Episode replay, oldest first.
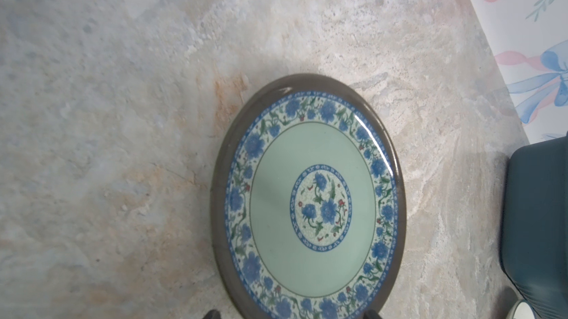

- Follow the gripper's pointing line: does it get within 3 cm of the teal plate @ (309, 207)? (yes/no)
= Yes.
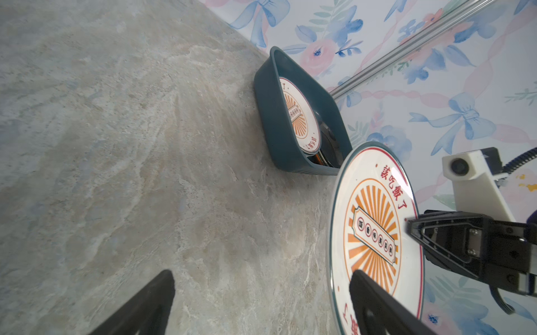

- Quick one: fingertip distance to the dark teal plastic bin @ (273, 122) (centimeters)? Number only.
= 28.5
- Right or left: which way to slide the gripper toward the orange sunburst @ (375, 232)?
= right
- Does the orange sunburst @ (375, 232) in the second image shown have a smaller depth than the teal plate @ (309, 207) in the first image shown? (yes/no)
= No.
